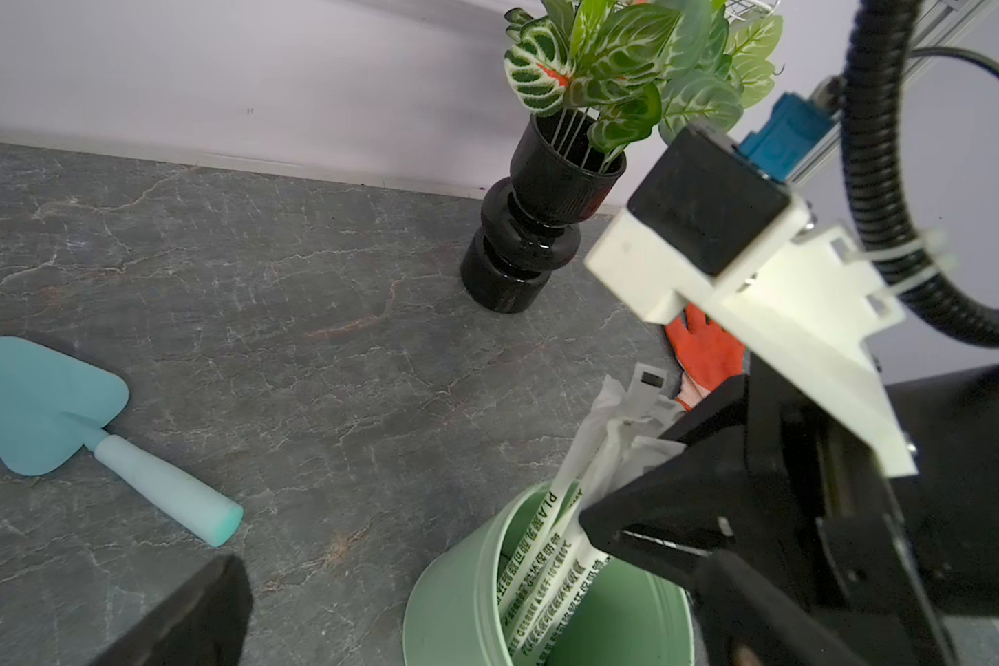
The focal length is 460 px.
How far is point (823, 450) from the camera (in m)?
0.117
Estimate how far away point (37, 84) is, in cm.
41.4
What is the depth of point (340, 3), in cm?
42.5
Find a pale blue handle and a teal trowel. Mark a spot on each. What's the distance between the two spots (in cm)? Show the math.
Pale blue handle: at (179, 494), depth ≈ 28.8 cm
Teal trowel: at (41, 402), depth ≈ 30.8 cm
Difference in the image plane ≈ 11.5 cm
Depth difference = 30.8 − 28.8 = 2.0 cm
Total distance = √(difference in the image plane² + depth difference²) = √(11.5² + 2.0²) = 11.7 cm
